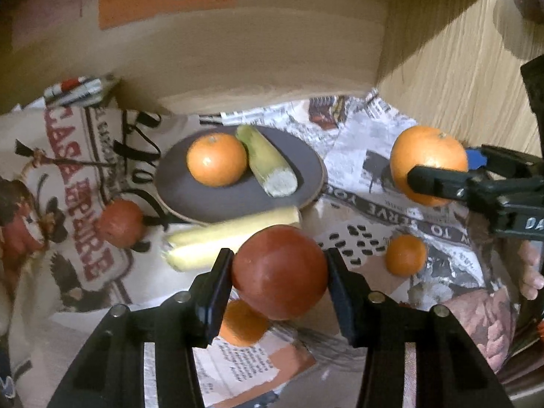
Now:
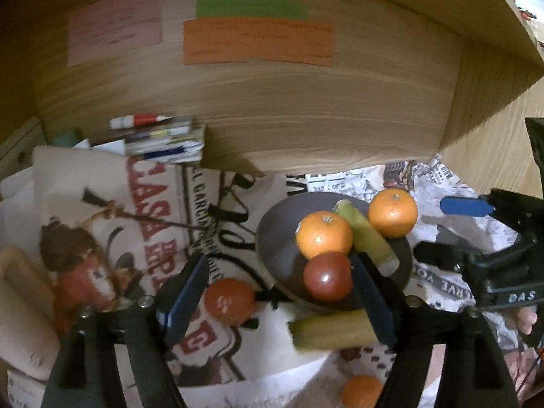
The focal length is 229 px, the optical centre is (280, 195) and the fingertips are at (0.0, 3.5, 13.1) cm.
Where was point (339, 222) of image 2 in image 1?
[226, 138]
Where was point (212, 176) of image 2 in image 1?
[114, 115]
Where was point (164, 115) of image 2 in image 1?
[85, 76]
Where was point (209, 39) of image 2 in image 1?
[119, 5]
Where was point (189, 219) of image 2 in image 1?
[96, 156]
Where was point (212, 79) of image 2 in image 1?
[124, 38]
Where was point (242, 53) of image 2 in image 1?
[148, 10]
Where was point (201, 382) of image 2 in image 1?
[94, 307]
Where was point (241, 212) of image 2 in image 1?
[154, 152]
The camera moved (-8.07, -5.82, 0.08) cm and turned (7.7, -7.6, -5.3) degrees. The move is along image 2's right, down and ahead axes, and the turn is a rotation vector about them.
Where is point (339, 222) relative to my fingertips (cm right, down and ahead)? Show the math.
Same point in image 1: (226, 138)
Lens distortion: small
Corrected for the turn = (226, 138) rotated by (-7.7, 7.6, 5.3) degrees = (262, 168)
Disparity in x = 262 - 339 = -77 px
Pixels from centre = 262 - 280 = -18 px
Depth = (focal length * move right - pixels from centre * move ahead) / disparity = (229 * (-8.07) - (-18) * 0.08) / (-77) = (-1848.03 - (-1.44)) / (-77) = -1846.59 / (-77) = 24.0 cm
Right of the camera = (x - centre x) * depth / focal length = (339 - 280) * 24.0 / 229 = 6.2 cm
Down from the camera = (y - centre y) * depth / focal length = (222 - 195) * 24.0 / 229 = 2.8 cm
Offset = (right, down, depth) - fingertips = (6.2, 2.8, 24.0) - (0.0, 3.5, 13.1) = (6.2, -0.7, 10.9) cm
Is that point where the fingertips would close? no
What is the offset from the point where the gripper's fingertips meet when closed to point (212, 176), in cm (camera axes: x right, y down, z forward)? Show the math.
Same point in image 1: (114, 115)
Lens distortion: too large to triangulate
Estimated depth ≈ 22.9 cm
Right of the camera ≈ -7.0 cm
Down from the camera ≈ -2.0 cm
Offset = (right, down, depth) - fingertips = (-7.0, -2.0, 22.9) - (0.0, 3.5, 13.1) = (-7.0, -5.5, 9.8) cm
Is that point where the fingertips would close? no
